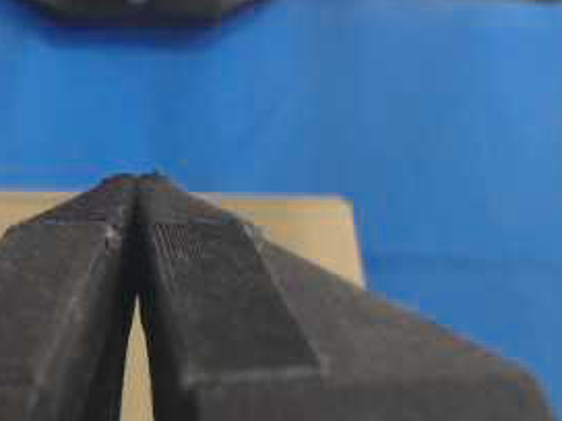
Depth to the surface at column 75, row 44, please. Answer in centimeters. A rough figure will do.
70cm or so.
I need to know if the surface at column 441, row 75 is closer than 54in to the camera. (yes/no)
yes
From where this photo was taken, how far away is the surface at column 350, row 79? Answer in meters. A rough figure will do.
Maybe 0.68m.
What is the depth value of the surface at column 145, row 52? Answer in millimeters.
Depth: 695mm.
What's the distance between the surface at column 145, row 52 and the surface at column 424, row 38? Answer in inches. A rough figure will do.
It's about 6in.
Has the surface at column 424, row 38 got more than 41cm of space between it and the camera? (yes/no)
yes
